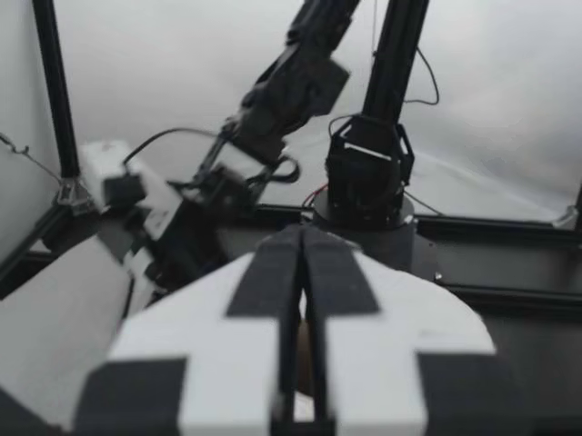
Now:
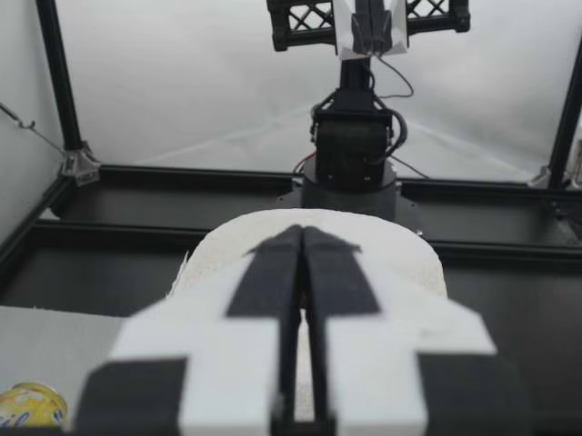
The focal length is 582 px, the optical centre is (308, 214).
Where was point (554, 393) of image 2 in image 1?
out of view
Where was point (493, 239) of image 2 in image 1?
[517, 284]
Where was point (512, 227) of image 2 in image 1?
[537, 271]
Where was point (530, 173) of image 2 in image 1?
[555, 213]
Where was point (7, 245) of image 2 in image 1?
out of view
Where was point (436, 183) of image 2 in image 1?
[455, 222]
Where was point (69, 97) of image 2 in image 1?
[68, 122]
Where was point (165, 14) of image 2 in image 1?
[172, 37]
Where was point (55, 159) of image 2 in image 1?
[51, 187]
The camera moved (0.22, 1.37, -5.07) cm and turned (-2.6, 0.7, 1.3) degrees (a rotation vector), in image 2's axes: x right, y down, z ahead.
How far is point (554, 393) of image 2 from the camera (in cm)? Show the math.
Match in image 1: out of view, so can't triangulate
Depth by eye ≈ 52.7 cm
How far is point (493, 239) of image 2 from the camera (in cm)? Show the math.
Match in image 1: (517, 284)
Lens distortion: small
Without the rotation = (517, 284) rotated by (2.6, -0.7, -1.3) degrees = (509, 252)
Parallax in x = 509 - 493 = 16 px
Pixels from centre = 509 - 308 = 201 px
Depth = (focal length * move right - pixels from centre * move ahead) / parallax = (582 * 0.22 - 201 * (-5.07)) / 16 = (128.04 - (-1019.07)) / 16 = 1147.11 / 16 = 71.7 cm
